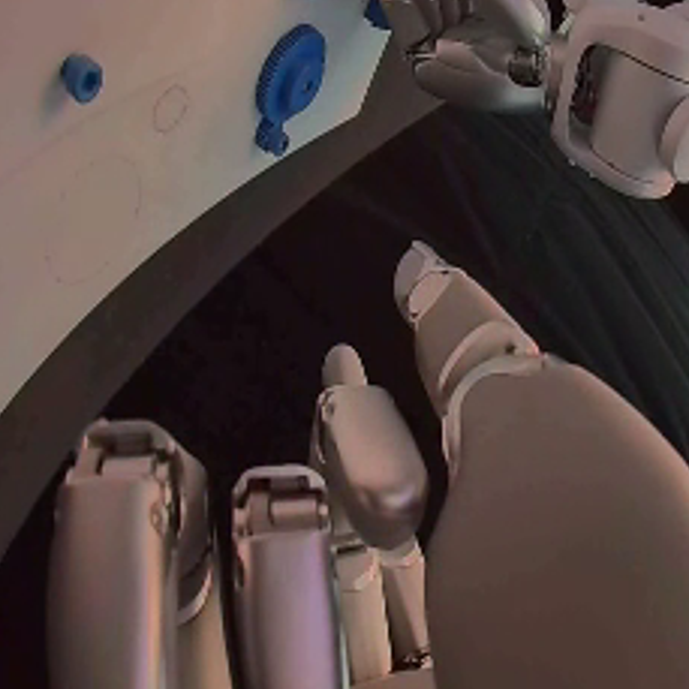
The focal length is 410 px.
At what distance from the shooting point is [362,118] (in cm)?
47.0

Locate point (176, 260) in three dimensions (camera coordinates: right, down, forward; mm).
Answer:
(-136, -56, 320)

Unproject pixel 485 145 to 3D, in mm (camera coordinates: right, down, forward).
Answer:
(412, -511, 1172)

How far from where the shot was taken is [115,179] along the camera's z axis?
7.95 inches

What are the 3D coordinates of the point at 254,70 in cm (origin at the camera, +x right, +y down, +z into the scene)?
(-6.4, -14.1, 24.8)

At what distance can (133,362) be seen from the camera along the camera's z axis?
13.33 inches

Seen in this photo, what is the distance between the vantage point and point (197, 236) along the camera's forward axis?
0.329 m

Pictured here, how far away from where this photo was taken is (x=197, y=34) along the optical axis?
7.36 inches

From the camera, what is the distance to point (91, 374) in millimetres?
284

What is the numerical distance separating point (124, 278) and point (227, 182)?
3.75 inches

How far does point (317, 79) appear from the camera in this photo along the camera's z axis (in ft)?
0.927

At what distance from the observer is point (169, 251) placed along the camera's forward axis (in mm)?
303

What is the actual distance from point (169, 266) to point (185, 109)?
0.122 m

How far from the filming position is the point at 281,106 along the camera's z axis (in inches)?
10.92

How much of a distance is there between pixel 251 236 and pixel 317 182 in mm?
108

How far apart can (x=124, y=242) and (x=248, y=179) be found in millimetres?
120

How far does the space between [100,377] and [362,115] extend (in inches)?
13.71
